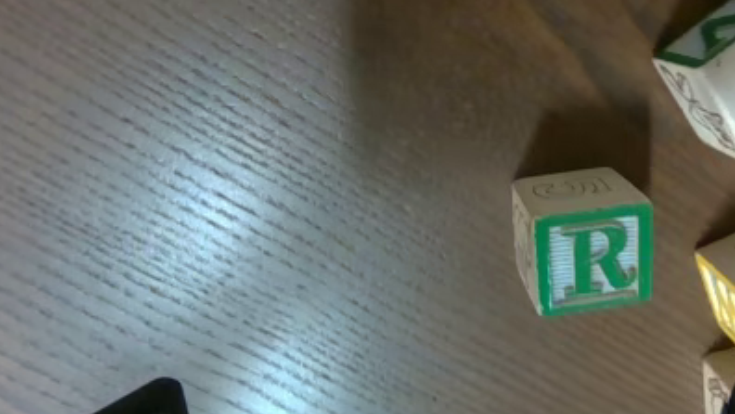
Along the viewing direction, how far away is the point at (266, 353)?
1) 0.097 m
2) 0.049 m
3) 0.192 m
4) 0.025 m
3
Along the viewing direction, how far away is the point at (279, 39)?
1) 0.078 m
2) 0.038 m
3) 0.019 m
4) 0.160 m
4
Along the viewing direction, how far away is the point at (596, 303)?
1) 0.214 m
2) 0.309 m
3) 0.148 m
3
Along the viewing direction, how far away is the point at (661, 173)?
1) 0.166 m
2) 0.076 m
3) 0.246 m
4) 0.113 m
1
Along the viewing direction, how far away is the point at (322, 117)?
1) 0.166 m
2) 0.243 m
1
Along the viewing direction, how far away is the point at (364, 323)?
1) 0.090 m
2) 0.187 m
2
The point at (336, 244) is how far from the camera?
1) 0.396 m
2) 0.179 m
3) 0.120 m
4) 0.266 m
2
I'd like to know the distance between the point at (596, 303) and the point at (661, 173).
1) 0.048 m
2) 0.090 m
1
